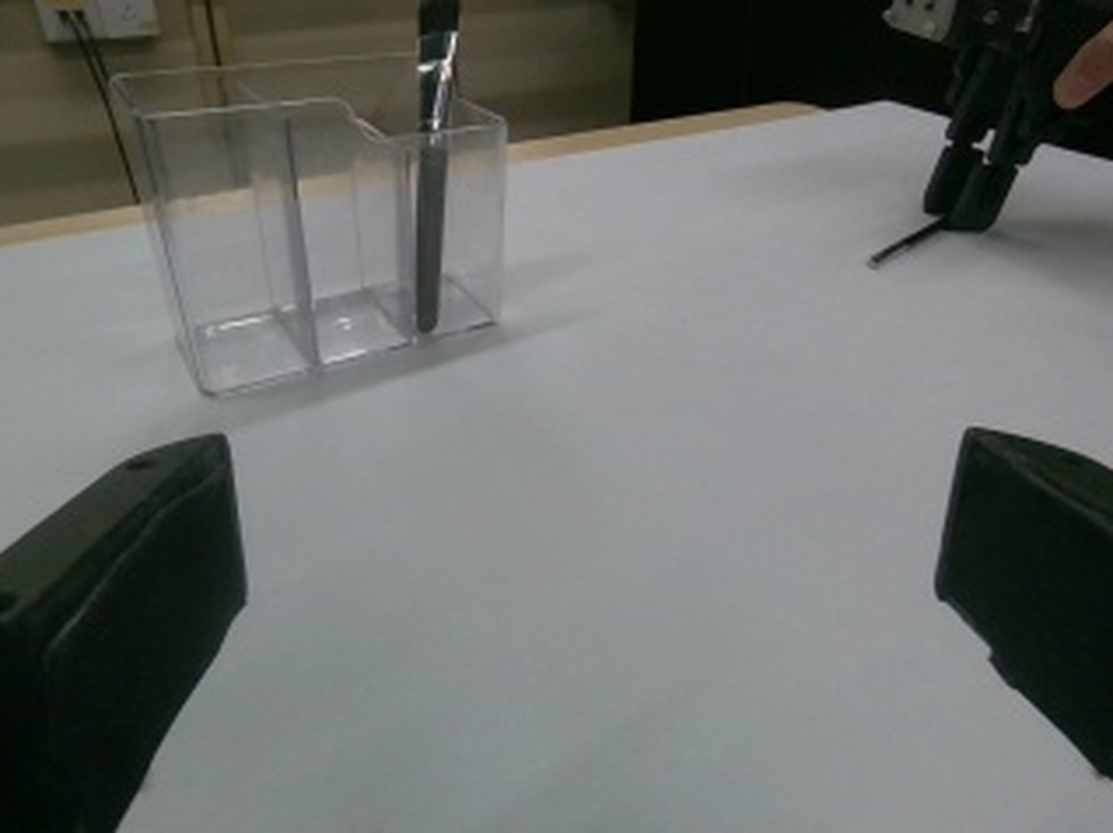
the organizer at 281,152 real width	5.1 inches
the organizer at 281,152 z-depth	9.5 inches
